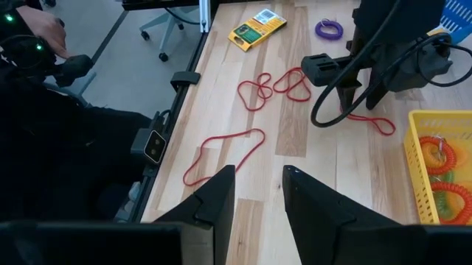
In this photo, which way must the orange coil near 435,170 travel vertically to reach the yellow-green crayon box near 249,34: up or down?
up
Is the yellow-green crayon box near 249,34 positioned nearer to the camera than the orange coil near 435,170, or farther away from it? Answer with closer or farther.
farther
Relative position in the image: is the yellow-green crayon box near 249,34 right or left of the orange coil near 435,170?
left
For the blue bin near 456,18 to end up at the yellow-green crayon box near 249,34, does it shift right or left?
left
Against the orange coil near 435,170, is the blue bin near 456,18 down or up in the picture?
up
